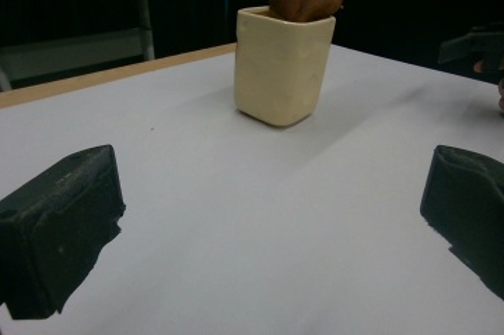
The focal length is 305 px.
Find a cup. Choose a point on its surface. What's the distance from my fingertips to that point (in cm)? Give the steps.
Where the fingertips would meet: at (263, 154), depth ≈ 10.8 cm
Cup: at (283, 64), depth ≈ 29.3 cm
Ahead = object depth − fingertip depth = 29.3 − 10.8 = 18.5 cm
Right of the fingertips ≈ 2.7 cm
Down from the fingertips ≈ -9.5 cm
Total distance = √(ahead² + right² + down²) = √(18.5² + 2.7² + (-9.5)²) = 21.0 cm
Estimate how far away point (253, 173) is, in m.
0.272
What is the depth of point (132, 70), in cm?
51.1
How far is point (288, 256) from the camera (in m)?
0.202
